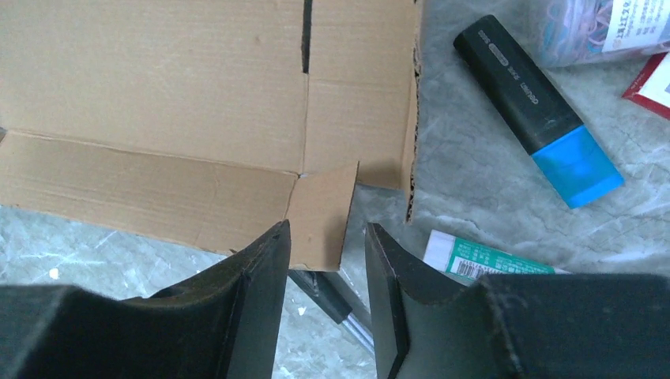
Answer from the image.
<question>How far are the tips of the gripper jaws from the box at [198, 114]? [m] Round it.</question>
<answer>0.13 m</answer>
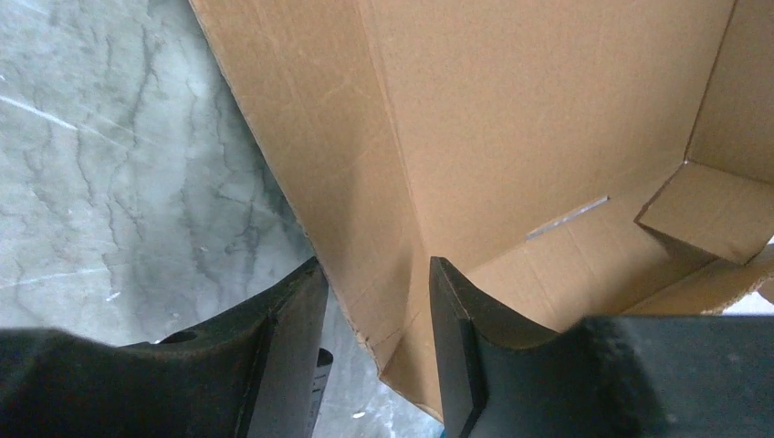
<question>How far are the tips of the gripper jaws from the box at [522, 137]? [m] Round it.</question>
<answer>0.09 m</answer>
